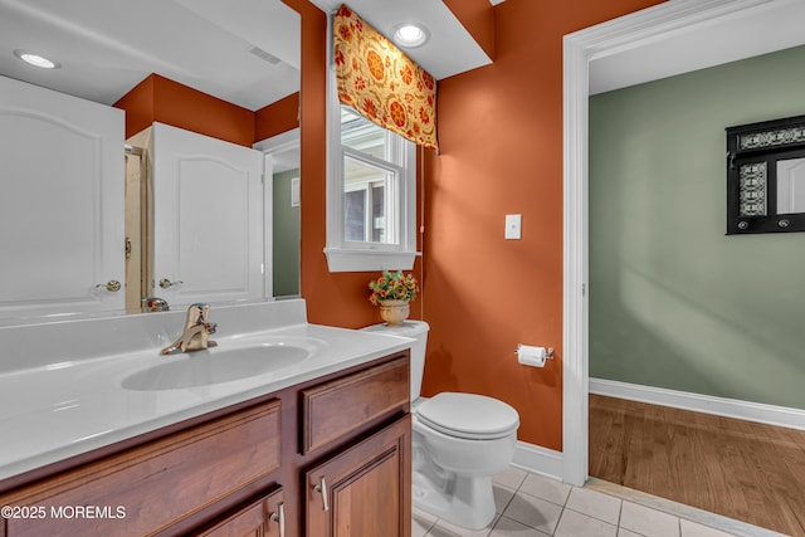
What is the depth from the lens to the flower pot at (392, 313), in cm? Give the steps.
Edges: (379, 312), (409, 312)
Actual size across the line of sight ≈ 14.8 cm
Size in the image = 409 - 379 = 30 px
Focal length ≈ 380 px
Depth = focal length * actual size / size in the image = 380 * 14.8 / 30 = 187.5 cm
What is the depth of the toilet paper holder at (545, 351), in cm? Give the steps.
Edges: (515, 349), (553, 354)
Actual size across the line of sight ≈ 18.7 cm
Size in the image = sqrt((553 - 515)^2 + (354 - 349)^2) = 38 px
Depth = focal length * actual size / size in the image = 380 * 18.7 / 38 = 187.0 cm
